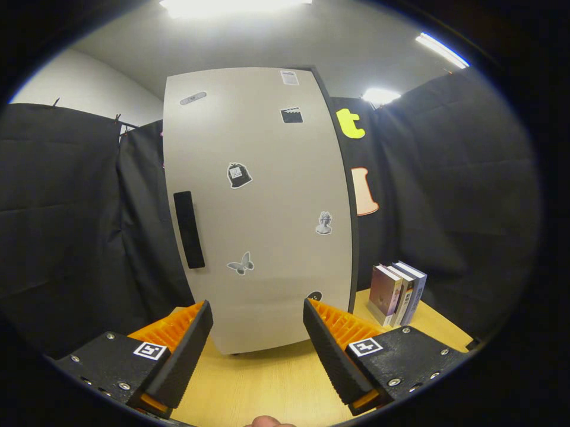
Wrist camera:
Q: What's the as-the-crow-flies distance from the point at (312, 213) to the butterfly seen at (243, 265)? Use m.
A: I get 0.152 m.
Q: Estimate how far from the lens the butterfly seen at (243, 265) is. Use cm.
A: The depth is 31.0 cm.
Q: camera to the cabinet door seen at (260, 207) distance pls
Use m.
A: The depth is 0.309 m.
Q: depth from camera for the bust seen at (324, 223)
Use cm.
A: It's about 32.7 cm away.
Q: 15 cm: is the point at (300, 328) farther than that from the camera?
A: Yes.
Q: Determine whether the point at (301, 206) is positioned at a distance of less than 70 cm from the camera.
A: Yes.
